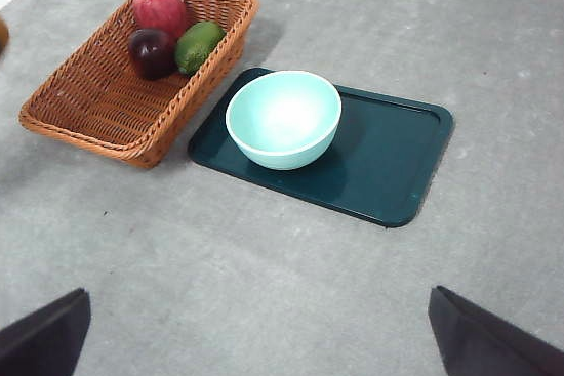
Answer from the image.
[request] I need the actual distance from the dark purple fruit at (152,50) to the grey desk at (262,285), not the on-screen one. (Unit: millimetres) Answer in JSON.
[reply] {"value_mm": 324}
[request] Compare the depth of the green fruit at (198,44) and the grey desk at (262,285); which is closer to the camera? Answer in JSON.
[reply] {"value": "grey desk"}
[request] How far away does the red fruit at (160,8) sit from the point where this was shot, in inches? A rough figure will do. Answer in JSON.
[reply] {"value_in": 23}
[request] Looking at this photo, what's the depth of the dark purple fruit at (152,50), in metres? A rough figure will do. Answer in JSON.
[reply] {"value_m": 0.57}
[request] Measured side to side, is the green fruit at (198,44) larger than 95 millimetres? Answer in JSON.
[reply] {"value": false}
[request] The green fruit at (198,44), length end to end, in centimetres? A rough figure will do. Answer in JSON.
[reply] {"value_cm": 8}
